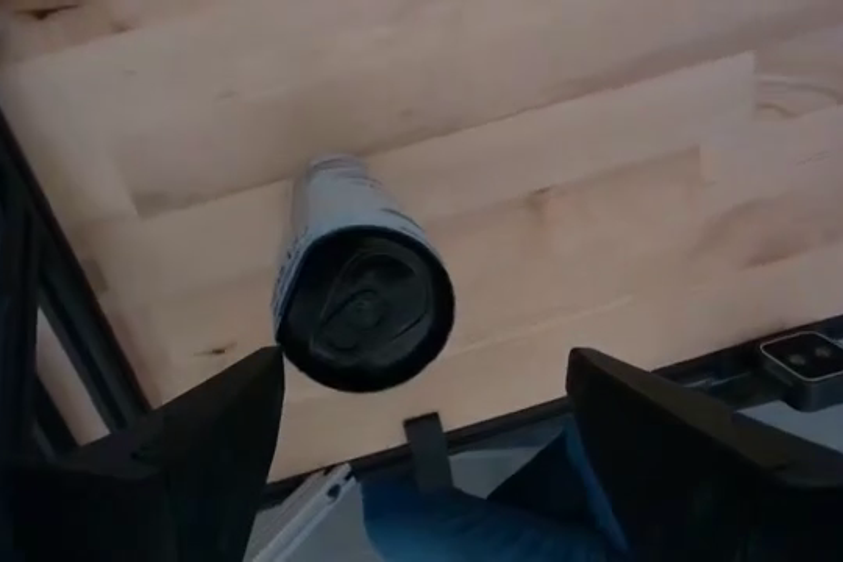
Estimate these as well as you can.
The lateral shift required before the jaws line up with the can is 1.8cm left.
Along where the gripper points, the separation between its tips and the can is 4.3cm.
